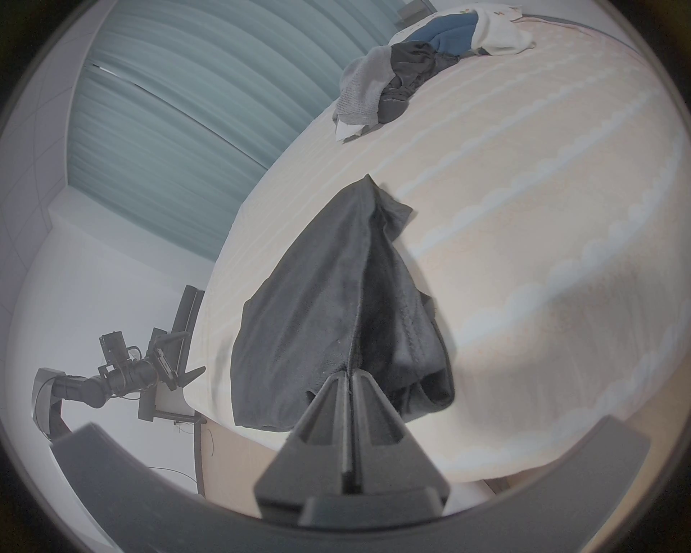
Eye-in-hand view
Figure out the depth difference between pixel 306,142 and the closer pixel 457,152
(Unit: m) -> About 0.524 metres.
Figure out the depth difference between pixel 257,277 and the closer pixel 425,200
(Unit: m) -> About 0.213 metres.
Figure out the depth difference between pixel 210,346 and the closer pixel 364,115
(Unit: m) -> About 0.213 metres.
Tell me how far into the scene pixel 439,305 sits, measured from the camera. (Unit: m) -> About 0.117 metres.
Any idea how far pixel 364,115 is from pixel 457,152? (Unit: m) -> About 0.204 metres.
